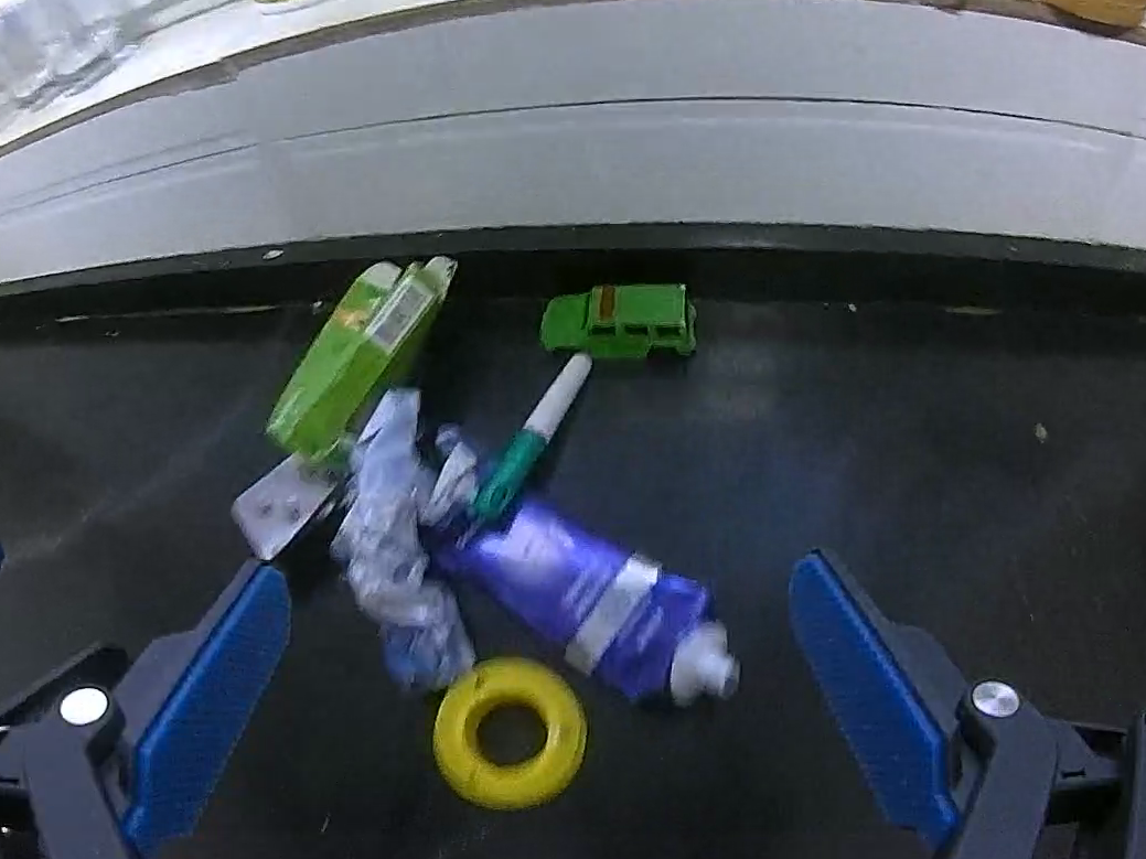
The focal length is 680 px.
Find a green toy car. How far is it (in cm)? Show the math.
Position in the image: (623, 322)
Opposite edges: (539, 321), (695, 321)
Size in pixels = 695 − 539 = 156 px
True size ≈ 8.0 cm
Distance = focal length × true size ÷ size in pixels = 680 × 8.0 ÷ 156 = 34.9 cm
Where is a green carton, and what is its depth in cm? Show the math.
Position in the image: (359, 357)
Opposite edges: (296, 456), (419, 261)
Size in pixels = √((419 − 296)² + (456 − 261)²) = 231 px
True size ≈ 11.5 cm
Distance = focal length × true size ÷ size in pixels = 680 × 11.5 ÷ 231 = 33.9 cm
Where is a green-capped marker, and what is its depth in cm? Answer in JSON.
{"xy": [535, 449], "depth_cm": 30.7}
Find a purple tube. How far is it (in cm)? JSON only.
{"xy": [585, 598], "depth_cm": 26.4}
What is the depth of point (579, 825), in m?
0.22
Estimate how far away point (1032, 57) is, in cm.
20.9
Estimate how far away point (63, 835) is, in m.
0.05
